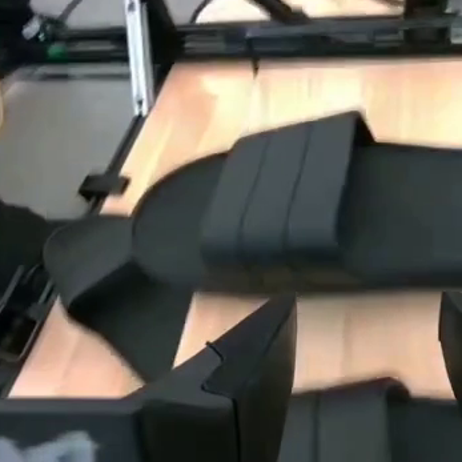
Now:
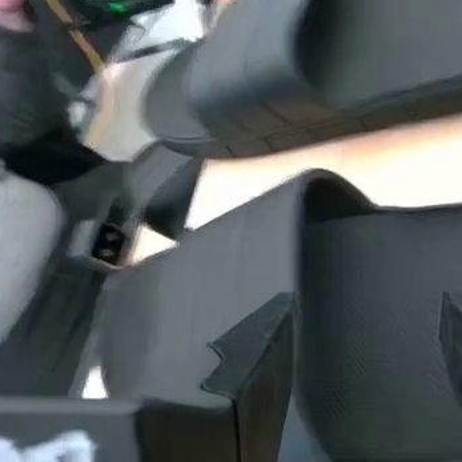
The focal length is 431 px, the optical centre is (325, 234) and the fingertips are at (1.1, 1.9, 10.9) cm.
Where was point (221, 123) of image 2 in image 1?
[229, 268]
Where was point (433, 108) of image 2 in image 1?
[442, 282]
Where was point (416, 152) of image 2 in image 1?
[426, 316]
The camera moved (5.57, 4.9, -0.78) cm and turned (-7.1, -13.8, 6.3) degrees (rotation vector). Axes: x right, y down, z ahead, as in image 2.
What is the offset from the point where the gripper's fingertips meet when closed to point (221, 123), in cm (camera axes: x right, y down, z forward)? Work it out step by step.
Same point in image 1: (229, 268)
Lens distortion: small
Corrected for the turn = (229, 268) rotated by (7.1, 13.8, -6.3) degrees = (336, 219)
Disparity in x = 336 - 221 = 115 px
Pixels from centre = 336 - 325 = 11 px
Depth = (focal length * move right - pixels from centre * move ahead) / disparity = (431 * 5.57 - 11 * (-0.78)) / 115 = (2400.67 - (-8.58)) / 115 = 2409.25 / 115 = 20.9 cm
Right of the camera = (x - centre x) * depth / focal length = (221 - 325) * 20.9 / 431 = -5.0 cm
Down from the camera = (y - centre y) * depth / focal length = (123 - 234) * 20.9 / 431 = -5.4 cm
From the fingertips = (right, down, depth) - fingertips = (-5.0, -5.4, 20.9) - (1.1, 1.9, 10.9) = (-6.1, -7.3, 10.0) cm
If I closed now, would that point be between the fingertips? no
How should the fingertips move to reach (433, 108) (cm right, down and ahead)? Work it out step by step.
Same point in image 1: (442, 282)
Lens distortion: small
Corrected for the turn = (442, 282) rotated by (7.1, 13.8, -6.3) degrees = (565, 210)
Disparity in x = 565 - 433 = 132 px
Pixels from centre = 565 - 325 = 240 px
Depth = (focal length * move right - pixels from centre * move ahead) / disparity = (431 * 5.57 - 240 * (-0.78)) / 132 = (2400.67 - (-187.2)) / 132 = 2587.87 / 132 = 19.6 cm
Right of the camera = (x - centre x) * depth / focal length = (433 - 325) * 19.6 / 431 = 4.9 cm
Down from the camera = (y - centre y) * depth / focal length = (108 - 234) * 19.6 / 431 = -5.7 cm
From the fingertips = (right, down, depth) - fingertips = (4.9, -5.7, 19.6) - (1.1, 1.9, 10.9) = (3.8, -7.6, 8.7) cm
If I closed now, would that point be between the fingertips? no
